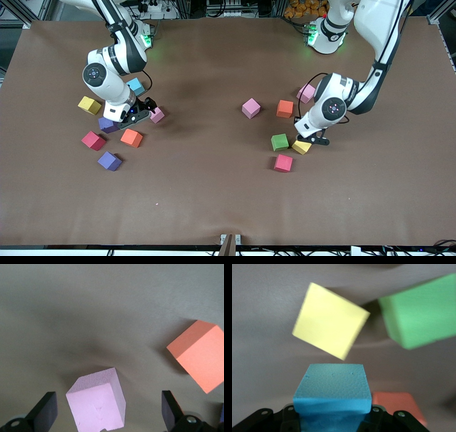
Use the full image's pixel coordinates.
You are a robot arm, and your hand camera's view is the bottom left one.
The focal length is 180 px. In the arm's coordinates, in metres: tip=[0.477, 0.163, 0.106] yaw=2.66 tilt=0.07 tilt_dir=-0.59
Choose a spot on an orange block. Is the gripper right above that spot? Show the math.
Orange block: pixel (208, 355)
Going straight down, the gripper lands at: (118, 359)
Offset right in the picture ≈ 0.110 m
Offset up in the picture ≈ 0.021 m
Picture right, in the arm's axes = (cos(yaw), sin(yaw)) = (cos(2.66), sin(2.66)) = (-0.886, 0.463)
Picture up, in the arm's axes = (-sin(yaw), cos(yaw)) = (-0.463, -0.886)
Move = offset right × picture right + offset up × picture up = 0.110 × (-0.886, 0.463) + 0.021 × (-0.463, -0.886) = (-0.107, 0.032) m
New position = tip + move = (0.477, 0.163) + (-0.107, 0.032) = (0.370, 0.195) m
Distance to move = √((-0.107)² + 0.032²) = 0.112 m
Lined up (within 0.02 m)? 0.112 ≥ 0.02, so no
